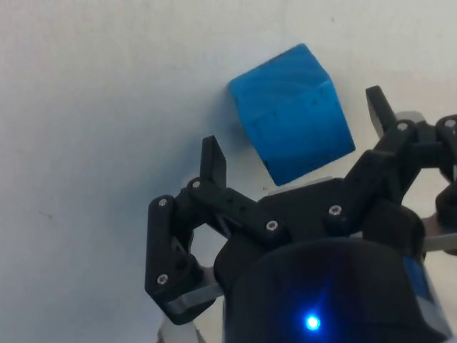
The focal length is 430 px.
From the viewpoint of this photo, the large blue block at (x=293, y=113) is 0.226 m away.
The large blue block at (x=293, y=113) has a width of 0.050 m.
